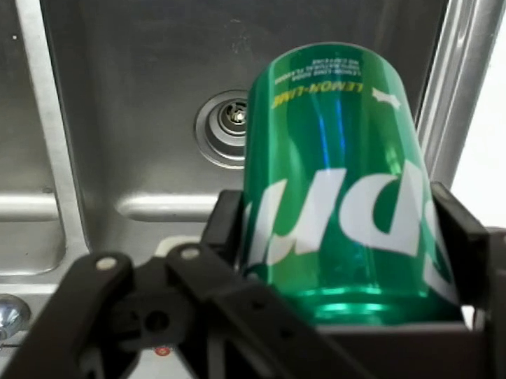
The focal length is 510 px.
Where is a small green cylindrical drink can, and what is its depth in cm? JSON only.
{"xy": [343, 246], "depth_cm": 12.3}
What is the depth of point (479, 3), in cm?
45.0
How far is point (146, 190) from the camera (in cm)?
69.2
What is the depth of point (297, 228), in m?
0.130
